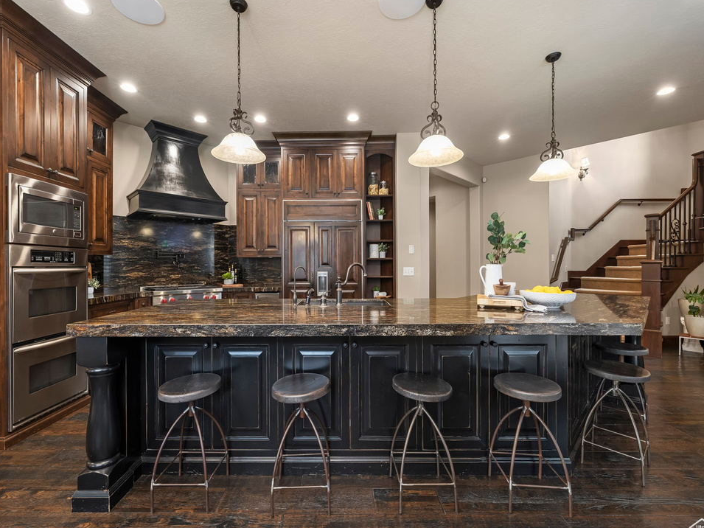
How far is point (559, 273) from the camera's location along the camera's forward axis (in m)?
6.05

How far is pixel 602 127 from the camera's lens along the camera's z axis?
4213 mm

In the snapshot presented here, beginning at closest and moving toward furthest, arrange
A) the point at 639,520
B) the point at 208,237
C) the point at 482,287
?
the point at 639,520
the point at 208,237
the point at 482,287

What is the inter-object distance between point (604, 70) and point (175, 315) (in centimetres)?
419

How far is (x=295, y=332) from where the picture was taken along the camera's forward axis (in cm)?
154

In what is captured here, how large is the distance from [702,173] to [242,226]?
7059 millimetres

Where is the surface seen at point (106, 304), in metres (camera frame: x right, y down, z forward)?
(-2.50, 0.41, 3.08)

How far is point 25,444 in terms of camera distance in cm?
213

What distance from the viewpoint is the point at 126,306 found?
343 centimetres

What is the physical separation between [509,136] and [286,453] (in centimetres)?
482

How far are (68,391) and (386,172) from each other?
4412 millimetres

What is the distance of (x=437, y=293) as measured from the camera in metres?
6.41

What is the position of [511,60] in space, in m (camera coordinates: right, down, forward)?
(1.42, -1.82, 2.82)

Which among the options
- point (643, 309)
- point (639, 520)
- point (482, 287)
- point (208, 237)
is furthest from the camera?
point (482, 287)

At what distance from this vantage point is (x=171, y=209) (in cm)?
402

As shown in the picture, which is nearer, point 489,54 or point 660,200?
point 489,54

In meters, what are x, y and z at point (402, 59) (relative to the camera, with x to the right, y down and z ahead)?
(0.44, -1.80, 2.76)

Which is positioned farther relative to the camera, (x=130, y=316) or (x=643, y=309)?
(x=643, y=309)

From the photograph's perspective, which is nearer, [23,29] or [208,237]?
[23,29]

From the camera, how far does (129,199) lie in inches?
159

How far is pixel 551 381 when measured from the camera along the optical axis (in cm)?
168

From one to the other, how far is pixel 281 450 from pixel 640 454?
2064 millimetres

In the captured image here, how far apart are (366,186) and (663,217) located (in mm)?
5031
